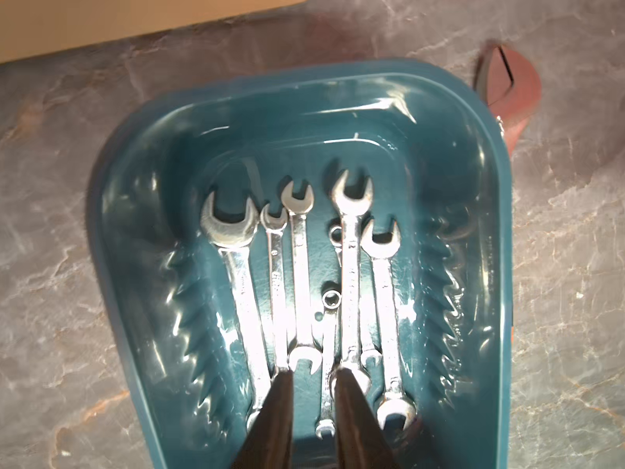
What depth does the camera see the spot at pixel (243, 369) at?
7.1 in.

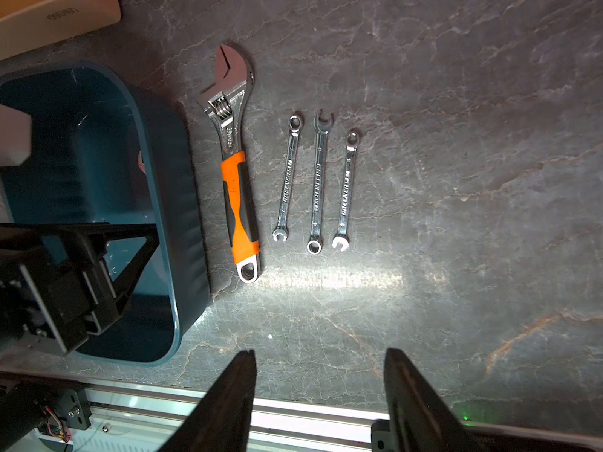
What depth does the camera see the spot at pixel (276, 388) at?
11.8 in.

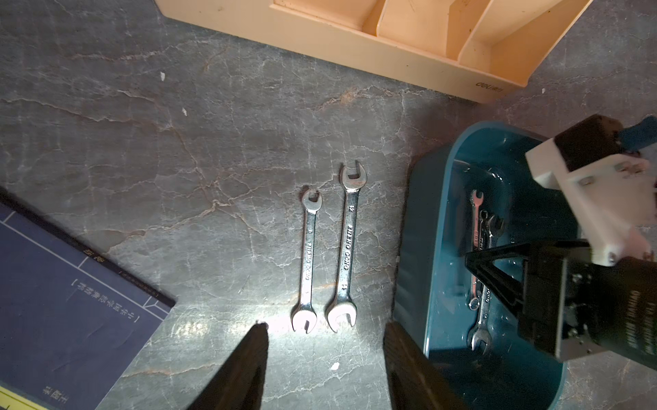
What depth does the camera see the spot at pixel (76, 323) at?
6.3 in.

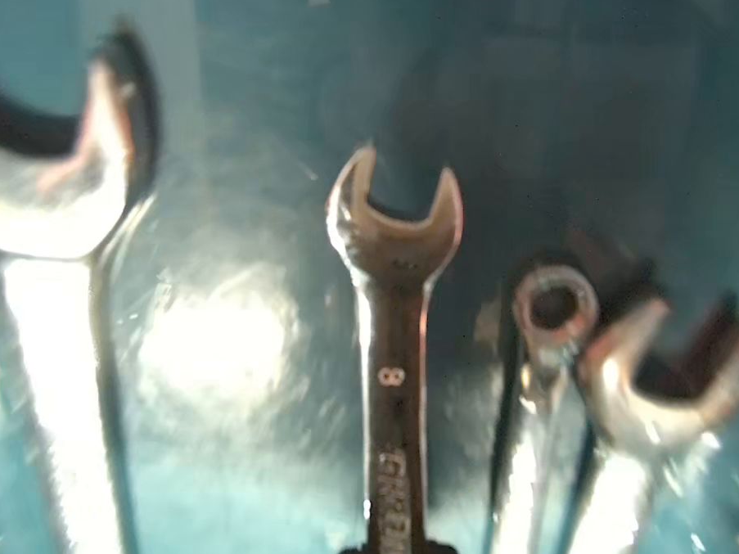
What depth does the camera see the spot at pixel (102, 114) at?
3.2 in.

